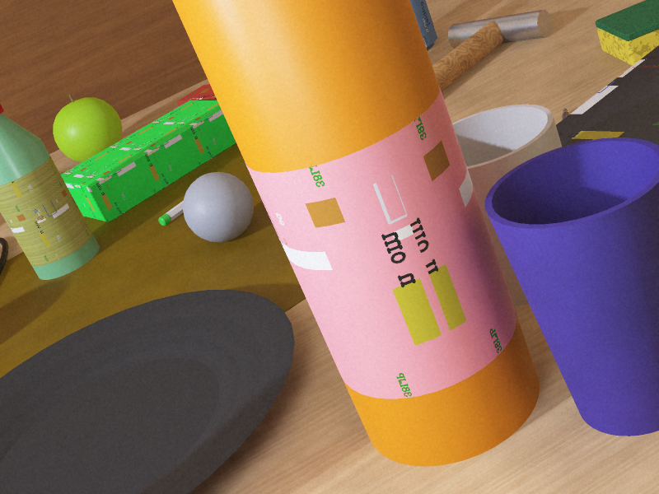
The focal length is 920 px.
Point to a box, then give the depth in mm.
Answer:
(149, 160), 924 mm

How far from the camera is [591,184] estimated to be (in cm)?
39.4

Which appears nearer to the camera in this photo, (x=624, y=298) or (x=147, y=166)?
(x=624, y=298)

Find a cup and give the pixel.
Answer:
[591,271]

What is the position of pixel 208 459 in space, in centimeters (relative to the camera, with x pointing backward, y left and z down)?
(-45.8, 6.0, 10.6)

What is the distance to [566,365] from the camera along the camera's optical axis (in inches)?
15.08

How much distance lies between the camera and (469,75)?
0.893 m

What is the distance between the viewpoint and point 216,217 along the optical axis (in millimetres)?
713

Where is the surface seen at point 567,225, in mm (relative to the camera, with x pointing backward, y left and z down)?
(-332, -87, -8)

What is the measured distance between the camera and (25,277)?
857 millimetres

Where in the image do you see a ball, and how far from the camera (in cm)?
(217, 207), 71.1 cm

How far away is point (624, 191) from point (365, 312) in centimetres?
12.1

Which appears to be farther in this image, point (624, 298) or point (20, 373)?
point (20, 373)

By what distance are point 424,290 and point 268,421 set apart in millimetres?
161

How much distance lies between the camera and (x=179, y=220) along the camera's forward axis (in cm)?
83.6

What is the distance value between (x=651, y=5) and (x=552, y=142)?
1.213ft

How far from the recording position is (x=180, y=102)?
42.71 inches

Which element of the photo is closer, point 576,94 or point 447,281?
point 447,281

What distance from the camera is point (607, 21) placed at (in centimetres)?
78.5

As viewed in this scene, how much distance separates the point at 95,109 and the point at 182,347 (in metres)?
0.591
